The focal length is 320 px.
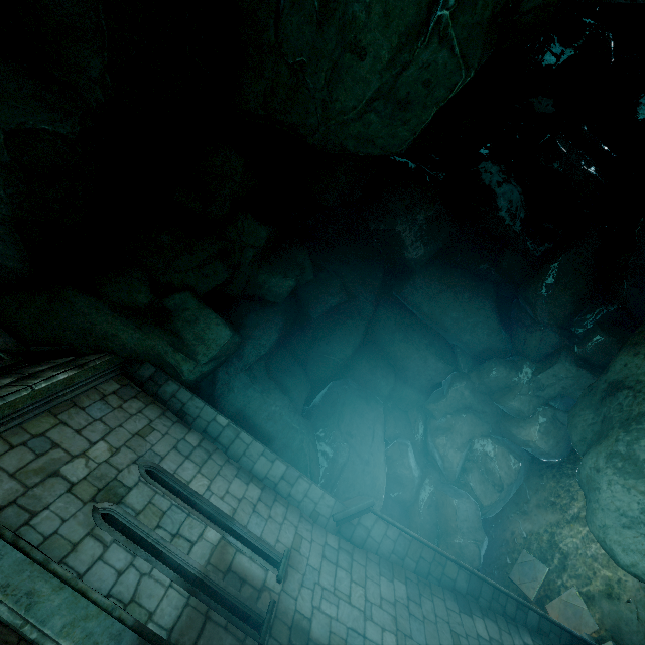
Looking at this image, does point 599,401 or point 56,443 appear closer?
point 56,443

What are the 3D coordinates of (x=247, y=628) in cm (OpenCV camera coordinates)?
(-109, 442, 466)

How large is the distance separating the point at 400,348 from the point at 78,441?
12088mm

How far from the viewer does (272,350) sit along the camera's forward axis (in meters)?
10.1

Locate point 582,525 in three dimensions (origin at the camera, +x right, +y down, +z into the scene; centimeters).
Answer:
(834, 653, 1037)

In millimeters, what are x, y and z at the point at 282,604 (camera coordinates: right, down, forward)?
(-645, 4565, 5227)

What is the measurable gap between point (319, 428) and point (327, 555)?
17.1ft

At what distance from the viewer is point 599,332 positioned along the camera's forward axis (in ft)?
40.9

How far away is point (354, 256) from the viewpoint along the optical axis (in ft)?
44.9

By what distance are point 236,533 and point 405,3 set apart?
8.84 meters

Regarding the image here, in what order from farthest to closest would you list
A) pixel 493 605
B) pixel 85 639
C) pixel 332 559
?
pixel 493 605, pixel 332 559, pixel 85 639

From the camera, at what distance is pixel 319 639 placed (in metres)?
5.13

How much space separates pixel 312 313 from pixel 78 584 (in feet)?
32.4

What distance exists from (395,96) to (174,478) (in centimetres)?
789

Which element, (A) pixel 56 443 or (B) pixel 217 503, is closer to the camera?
(A) pixel 56 443

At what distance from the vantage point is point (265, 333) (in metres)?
9.55

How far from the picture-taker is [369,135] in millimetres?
6594

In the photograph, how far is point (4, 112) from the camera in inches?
158

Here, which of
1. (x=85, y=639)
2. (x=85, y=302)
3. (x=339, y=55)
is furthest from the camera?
(x=85, y=302)

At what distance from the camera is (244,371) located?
28.6ft

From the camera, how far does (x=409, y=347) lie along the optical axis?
14633 millimetres

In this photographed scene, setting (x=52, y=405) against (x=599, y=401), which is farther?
(x=599, y=401)

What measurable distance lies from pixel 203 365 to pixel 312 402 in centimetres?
838
